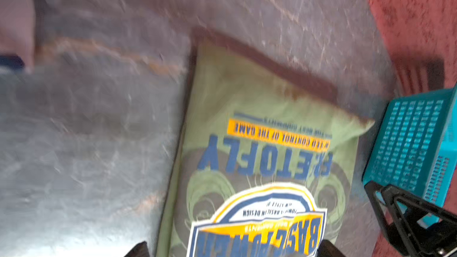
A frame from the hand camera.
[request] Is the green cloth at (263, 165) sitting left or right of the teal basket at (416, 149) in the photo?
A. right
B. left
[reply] B
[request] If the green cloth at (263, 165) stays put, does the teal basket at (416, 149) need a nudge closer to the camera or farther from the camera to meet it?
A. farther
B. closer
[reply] B
